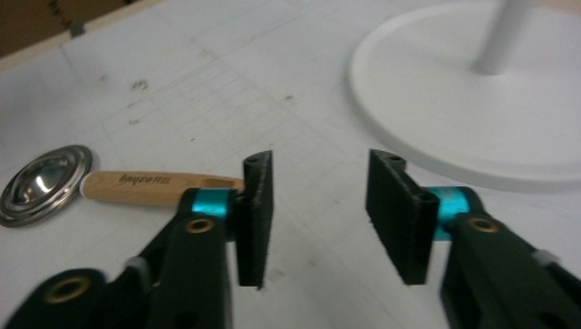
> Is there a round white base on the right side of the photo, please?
Yes, there is
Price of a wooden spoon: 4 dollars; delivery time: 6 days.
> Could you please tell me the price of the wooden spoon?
The wooden spoon costs 4 dollars.
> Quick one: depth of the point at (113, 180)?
Roughly 19.1 centimeters
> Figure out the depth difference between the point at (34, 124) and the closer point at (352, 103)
Roughly 3.9 centimeters
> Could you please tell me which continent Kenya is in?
Africa
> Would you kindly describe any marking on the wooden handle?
Dark lettering printed along it
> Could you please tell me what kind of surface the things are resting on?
A white tabletop with some marks
